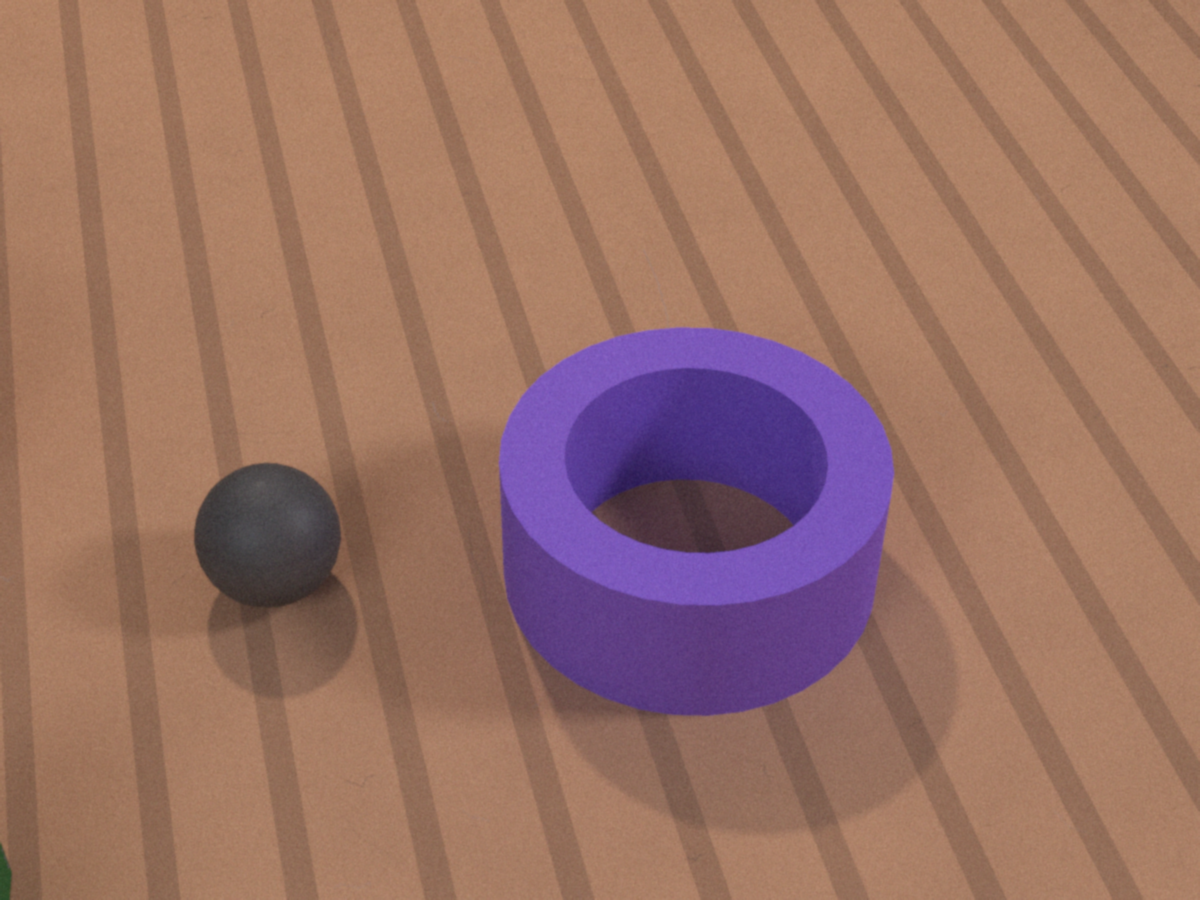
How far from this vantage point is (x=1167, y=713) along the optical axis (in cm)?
54.0

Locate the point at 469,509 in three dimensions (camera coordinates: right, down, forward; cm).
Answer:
(-4.1, 1.9, 59.5)

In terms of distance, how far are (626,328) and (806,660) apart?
16.7 centimetres

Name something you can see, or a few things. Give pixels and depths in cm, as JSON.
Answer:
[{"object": "ball", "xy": [267, 535], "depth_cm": 53.6}]

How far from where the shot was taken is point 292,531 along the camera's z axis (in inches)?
21.22

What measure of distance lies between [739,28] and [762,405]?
10.92 inches

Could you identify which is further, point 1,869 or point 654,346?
point 654,346

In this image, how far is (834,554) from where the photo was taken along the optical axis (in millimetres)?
518

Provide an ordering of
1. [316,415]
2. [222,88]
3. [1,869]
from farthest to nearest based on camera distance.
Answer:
[222,88] > [316,415] > [1,869]

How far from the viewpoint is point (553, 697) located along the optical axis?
54.3 cm

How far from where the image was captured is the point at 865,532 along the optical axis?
1.719 feet

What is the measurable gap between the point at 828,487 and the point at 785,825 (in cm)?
9.5

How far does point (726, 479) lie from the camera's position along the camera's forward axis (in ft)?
1.98

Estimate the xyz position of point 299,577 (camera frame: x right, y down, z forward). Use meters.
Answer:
(-0.086, 0.037, 0.544)

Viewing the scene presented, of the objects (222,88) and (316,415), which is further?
(222,88)

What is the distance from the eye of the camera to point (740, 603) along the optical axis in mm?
506

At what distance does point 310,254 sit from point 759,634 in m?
0.26

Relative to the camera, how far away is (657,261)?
0.69 meters
